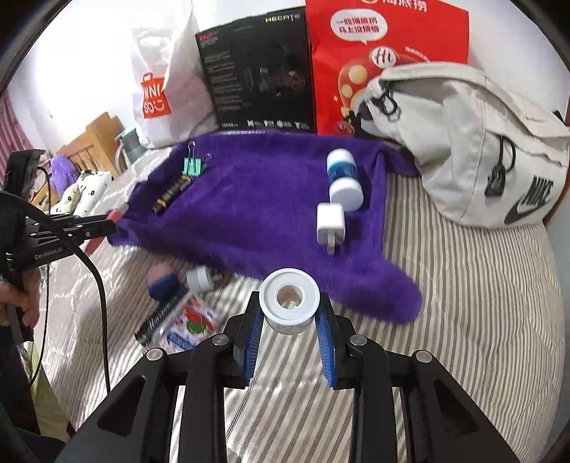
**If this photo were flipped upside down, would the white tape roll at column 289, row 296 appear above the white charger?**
yes

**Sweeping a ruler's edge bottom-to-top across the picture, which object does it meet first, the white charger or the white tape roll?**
the white tape roll

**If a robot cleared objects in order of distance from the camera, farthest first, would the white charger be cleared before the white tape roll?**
yes

